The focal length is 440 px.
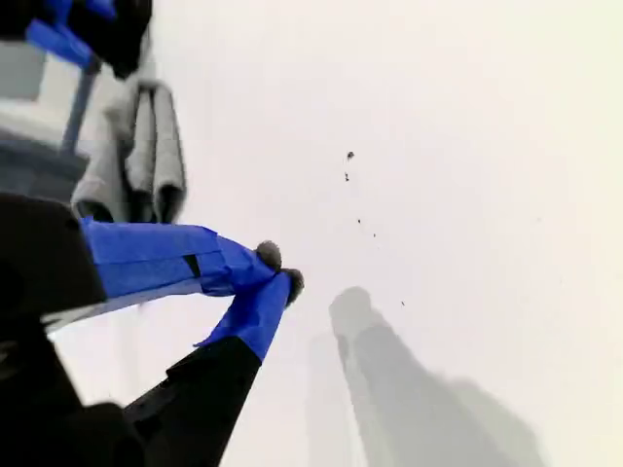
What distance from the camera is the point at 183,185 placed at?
265 millimetres

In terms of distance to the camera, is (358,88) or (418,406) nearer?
(418,406)

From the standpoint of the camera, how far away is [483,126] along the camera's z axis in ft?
0.414

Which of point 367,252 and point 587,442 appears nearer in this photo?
point 587,442

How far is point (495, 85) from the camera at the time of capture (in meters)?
0.127

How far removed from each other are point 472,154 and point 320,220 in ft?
0.200

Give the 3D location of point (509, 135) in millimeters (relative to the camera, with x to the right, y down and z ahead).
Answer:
(53, -27, 120)

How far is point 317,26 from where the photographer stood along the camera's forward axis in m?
0.202

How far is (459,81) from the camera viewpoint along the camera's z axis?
13.6 cm

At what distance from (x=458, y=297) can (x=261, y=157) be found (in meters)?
0.120

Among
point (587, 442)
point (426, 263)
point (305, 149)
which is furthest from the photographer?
point (305, 149)

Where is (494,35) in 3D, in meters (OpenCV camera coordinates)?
(0.053, -0.059, 0.131)

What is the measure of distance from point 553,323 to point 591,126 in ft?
0.157

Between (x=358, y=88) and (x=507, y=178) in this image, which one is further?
(x=358, y=88)

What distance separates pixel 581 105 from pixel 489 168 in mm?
26

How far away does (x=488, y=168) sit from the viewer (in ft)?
0.401

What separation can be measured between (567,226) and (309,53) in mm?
141

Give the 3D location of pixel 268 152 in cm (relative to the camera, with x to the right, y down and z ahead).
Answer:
(-2.2, -3.8, 20.4)

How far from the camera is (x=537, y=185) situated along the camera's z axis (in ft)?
0.366

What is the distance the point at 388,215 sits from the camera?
5.61 inches

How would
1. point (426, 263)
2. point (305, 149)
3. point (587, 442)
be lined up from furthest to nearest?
point (305, 149), point (426, 263), point (587, 442)

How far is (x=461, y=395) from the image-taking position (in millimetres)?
116
